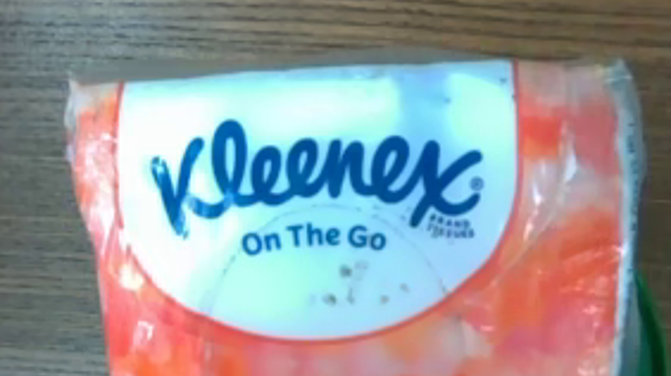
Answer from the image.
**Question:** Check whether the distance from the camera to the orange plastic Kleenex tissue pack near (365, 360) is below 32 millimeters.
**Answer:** nope

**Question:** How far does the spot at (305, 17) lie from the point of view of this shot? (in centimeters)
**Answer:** 18.1 centimeters

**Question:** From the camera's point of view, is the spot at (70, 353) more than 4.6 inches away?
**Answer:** yep

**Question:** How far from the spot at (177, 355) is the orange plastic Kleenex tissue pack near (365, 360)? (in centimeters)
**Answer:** 1.8 centimeters

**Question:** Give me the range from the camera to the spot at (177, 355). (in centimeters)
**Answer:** 7.2 centimeters

